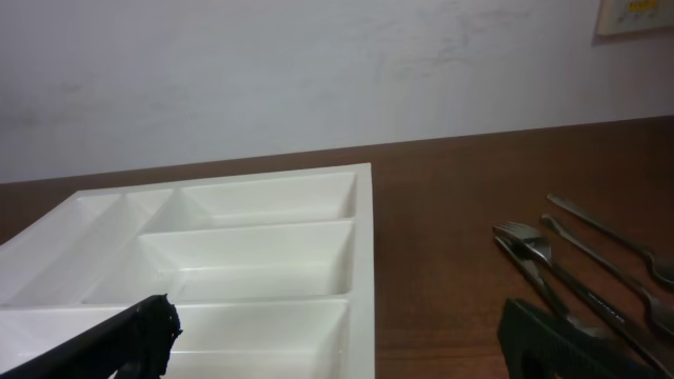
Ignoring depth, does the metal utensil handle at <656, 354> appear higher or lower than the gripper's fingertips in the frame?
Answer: lower
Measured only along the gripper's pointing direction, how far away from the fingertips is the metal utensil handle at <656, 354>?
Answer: roughly 9.5 cm
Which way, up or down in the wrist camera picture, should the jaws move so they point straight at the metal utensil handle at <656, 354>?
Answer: down
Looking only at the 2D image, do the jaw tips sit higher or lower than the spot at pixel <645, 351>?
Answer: higher
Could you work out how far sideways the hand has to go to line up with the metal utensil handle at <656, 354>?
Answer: 22.0 cm to the right
